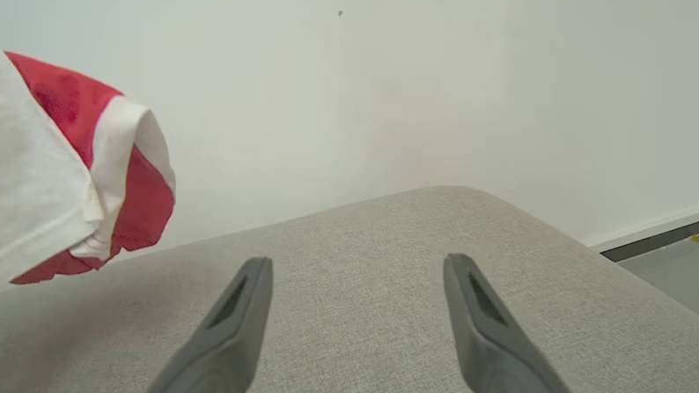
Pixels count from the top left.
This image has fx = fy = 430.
Operator: camera to the pale wall seen at <374, 39> distance pls
A) 46.1in
B) 6.8in
C) 24.4in
D) 12.9in
Robot: C) 24.4in
Operator: Depth of pixel <221, 74> from the viewer?
A) 23.1in
B) 13.9in
C) 38.3in
Robot: A) 23.1in
Operator: Of pixel <40, 320> and pixel <128, 44>, which is a longer way from the camera?
A) pixel <128, 44>
B) pixel <40, 320>
Robot: A) pixel <128, 44>
Operator: I need to know which is nearer the camera, pixel <169, 60> or pixel <580, 212>.
A) pixel <169, 60>
B) pixel <580, 212>
Robot: A) pixel <169, 60>
Operator: If you measured straight from the pale wall seen at <374, 39> to pixel <40, 320> with a ruler, what would you get?
A) 9.5in
B) 13.7in
C) 19.8in
Robot: C) 19.8in
Operator: Pixel <128, 44> is how far from pixel <169, 60>?
A) 1.8in
B) 1.2in
Robot: A) 1.8in
Operator: What's the distance between pixel <221, 74> and pixel <580, 212>?
A) 11.9in
B) 25.8in
Robot: B) 25.8in
